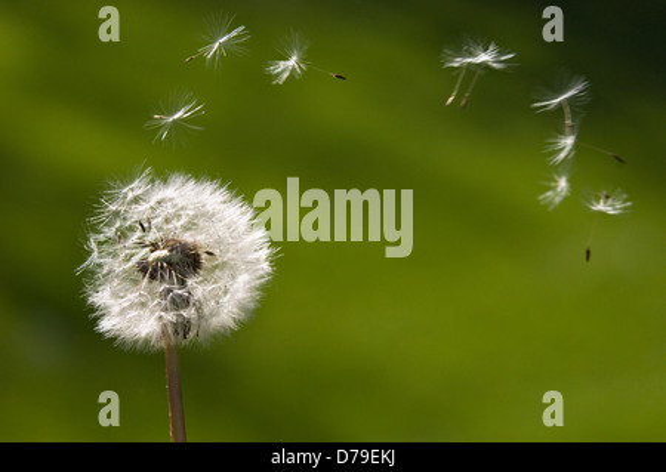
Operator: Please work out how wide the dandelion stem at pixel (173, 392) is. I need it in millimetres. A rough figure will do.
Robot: 3
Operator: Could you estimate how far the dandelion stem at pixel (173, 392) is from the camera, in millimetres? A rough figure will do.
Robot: 322
